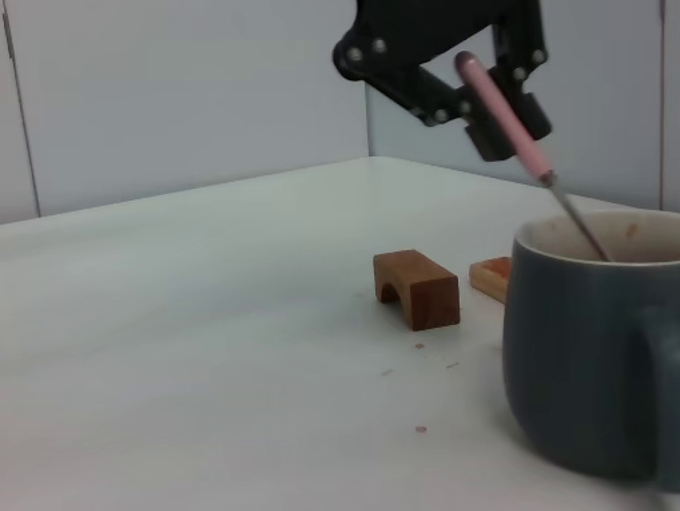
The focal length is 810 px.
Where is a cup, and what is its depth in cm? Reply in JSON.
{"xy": [592, 324], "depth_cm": 30.0}
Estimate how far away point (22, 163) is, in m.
0.845
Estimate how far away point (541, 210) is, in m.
0.701
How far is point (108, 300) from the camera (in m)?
0.569
